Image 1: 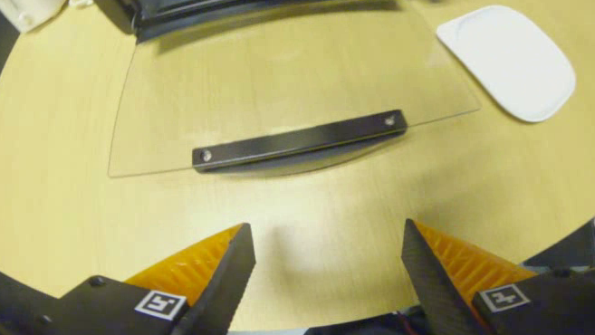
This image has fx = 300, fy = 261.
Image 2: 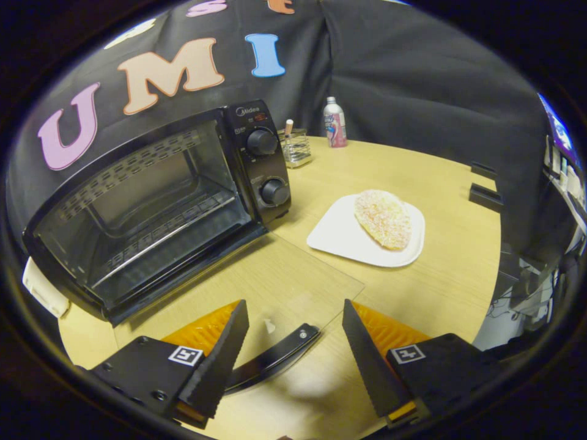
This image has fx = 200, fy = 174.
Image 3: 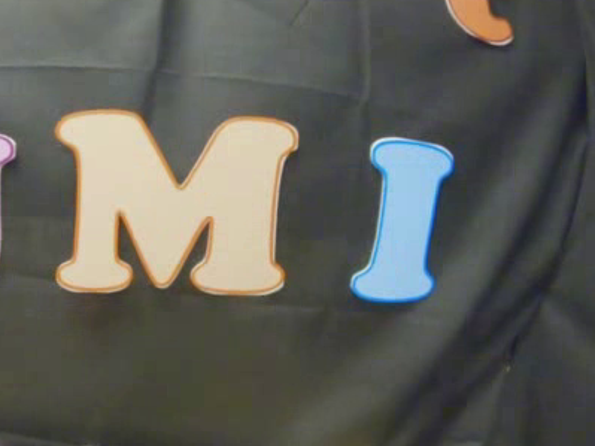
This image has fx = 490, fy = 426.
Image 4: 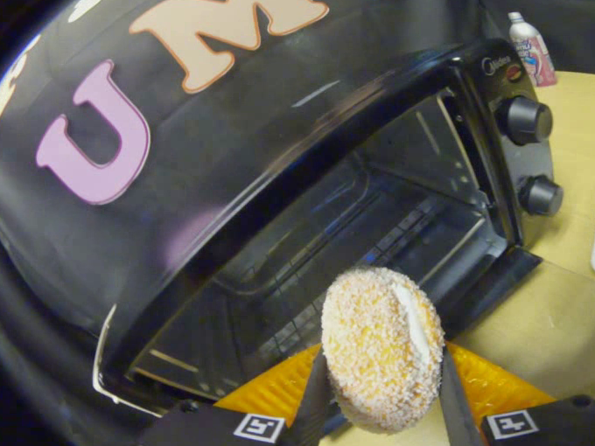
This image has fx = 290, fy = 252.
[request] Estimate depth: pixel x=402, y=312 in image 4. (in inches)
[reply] 4.1 inches
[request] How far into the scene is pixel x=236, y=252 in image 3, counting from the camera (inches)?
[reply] 28.1 inches
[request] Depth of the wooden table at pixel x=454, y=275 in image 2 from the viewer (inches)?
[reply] 5.9 inches
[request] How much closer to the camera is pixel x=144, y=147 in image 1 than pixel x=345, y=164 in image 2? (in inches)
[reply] 8.6 inches
